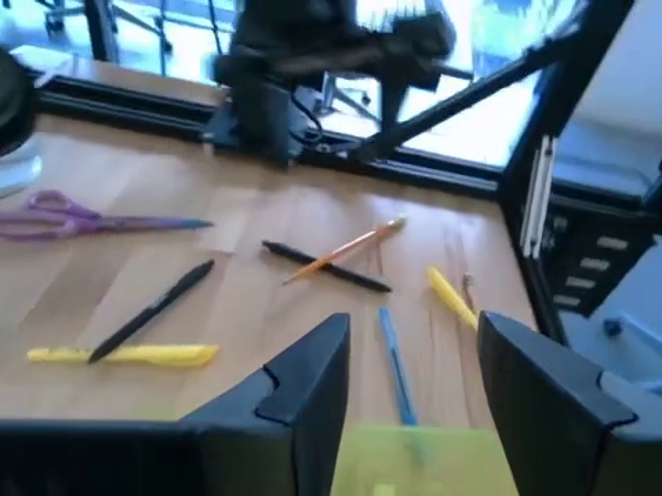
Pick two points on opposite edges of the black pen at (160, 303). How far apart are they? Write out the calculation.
True span ~ 14.0 cm
Edges: (89, 361), (212, 262)
Span in the image = sqrt((212 - 89)**2 + (361 - 262)**2) = 158 px
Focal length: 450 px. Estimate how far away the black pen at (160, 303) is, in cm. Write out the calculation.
Depth = focal length * true span / span in the image = 450 * 14.0 / 158 = 39.9 cm
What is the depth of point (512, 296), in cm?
51.0
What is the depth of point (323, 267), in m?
0.477
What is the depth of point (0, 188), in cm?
45.5
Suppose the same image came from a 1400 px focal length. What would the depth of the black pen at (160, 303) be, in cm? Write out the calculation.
Depth = focal length * true span / span in the image = 1400 * 14.0 / 158 = 124.1 cm
